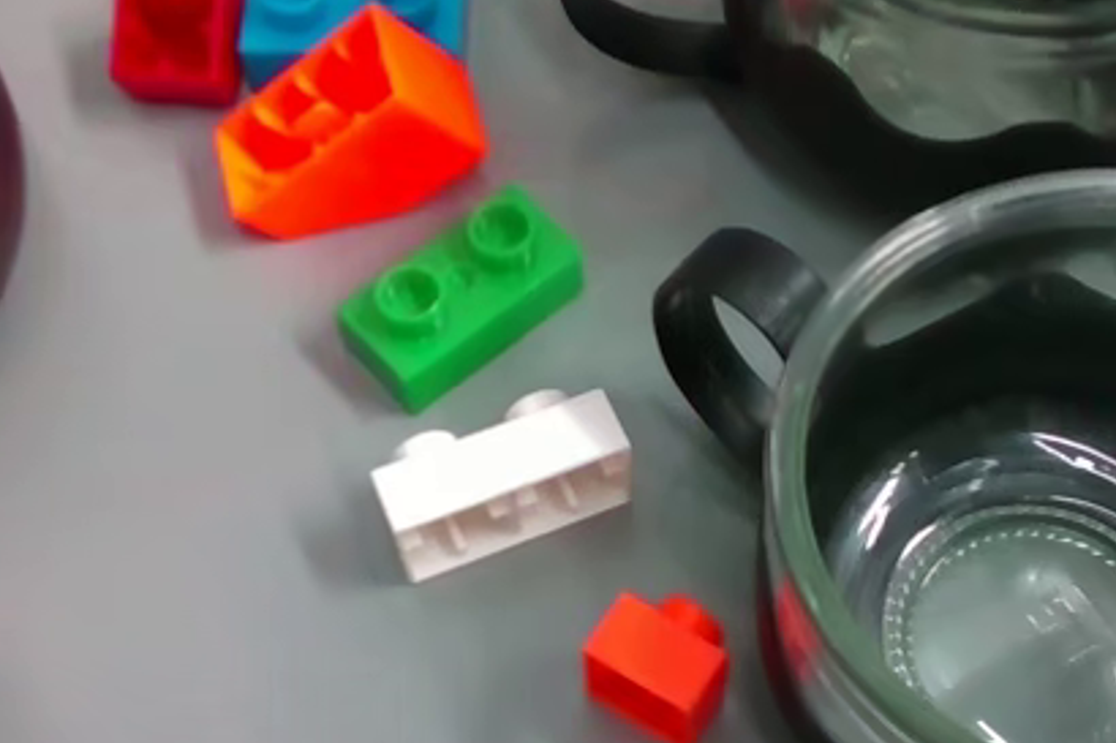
What is the maximum extent of the white block located at (464,496)?
[a] 0.7 centimeters
[b] 3.2 centimeters
[c] 1.5 centimeters
[d] 6.6 centimeters
b

What is the maximum extent of the green block located at (464,298)?
[a] 1.7 centimeters
[b] 3.2 centimeters
b

please estimate depth for the green block located at (464,298)
[a] 22.6 centimeters
[b] 15.4 centimeters
a

